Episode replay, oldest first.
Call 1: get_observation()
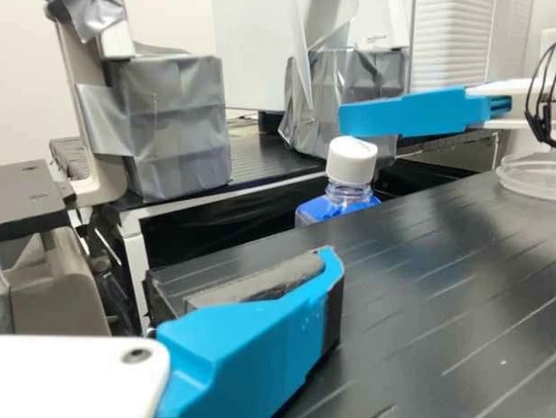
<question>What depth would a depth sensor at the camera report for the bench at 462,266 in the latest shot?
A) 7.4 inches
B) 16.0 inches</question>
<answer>A)</answer>
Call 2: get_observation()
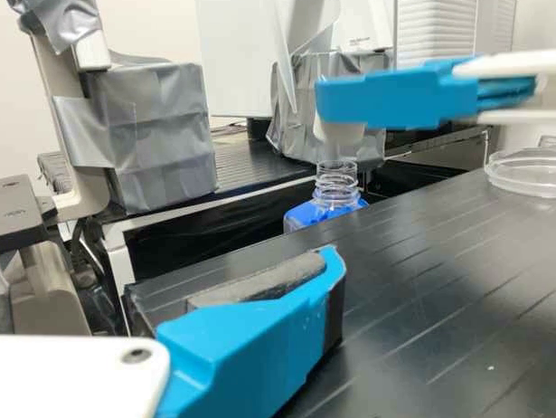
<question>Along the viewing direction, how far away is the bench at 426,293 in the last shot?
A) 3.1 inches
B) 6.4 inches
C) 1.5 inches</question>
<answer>B)</answer>
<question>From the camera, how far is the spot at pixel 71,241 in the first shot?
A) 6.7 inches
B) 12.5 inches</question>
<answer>B)</answer>
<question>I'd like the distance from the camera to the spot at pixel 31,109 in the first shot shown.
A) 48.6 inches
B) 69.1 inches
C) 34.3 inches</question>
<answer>C)</answer>
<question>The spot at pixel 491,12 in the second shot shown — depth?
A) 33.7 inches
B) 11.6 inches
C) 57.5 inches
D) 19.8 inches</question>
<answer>D)</answer>
